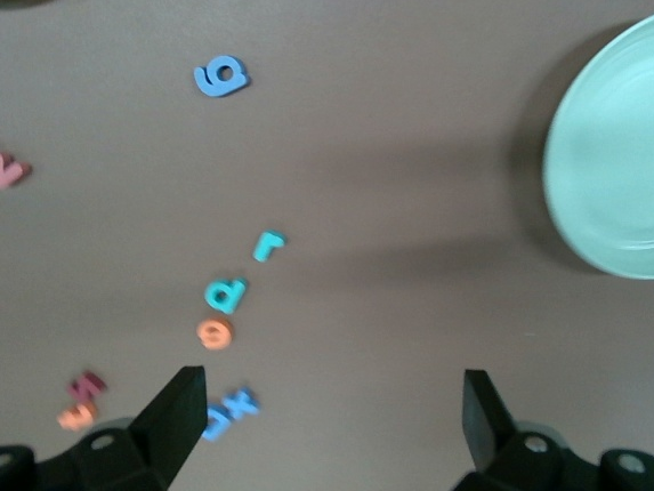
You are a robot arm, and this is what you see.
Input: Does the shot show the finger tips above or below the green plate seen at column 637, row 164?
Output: below
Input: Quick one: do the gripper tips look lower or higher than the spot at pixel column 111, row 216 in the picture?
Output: lower
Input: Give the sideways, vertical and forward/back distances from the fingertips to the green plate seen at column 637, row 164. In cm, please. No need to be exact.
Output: right: 22, then up: 8, then forward: 18
